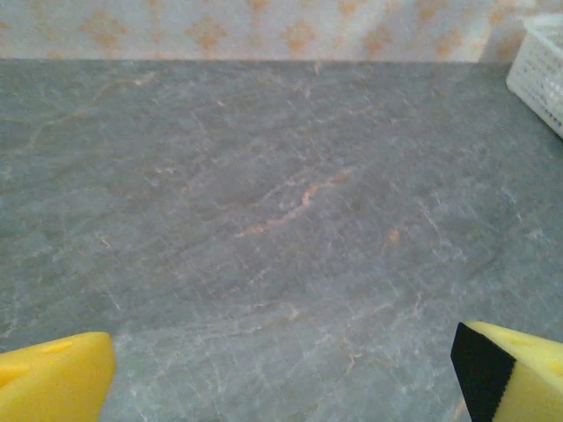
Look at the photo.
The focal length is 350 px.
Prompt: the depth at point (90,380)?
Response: 8.4 centimeters

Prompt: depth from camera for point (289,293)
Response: 34.8 centimeters

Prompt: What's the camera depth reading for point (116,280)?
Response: 32.6 centimeters

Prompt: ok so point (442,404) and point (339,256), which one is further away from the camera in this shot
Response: point (339,256)

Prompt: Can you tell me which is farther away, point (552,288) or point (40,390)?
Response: point (552,288)

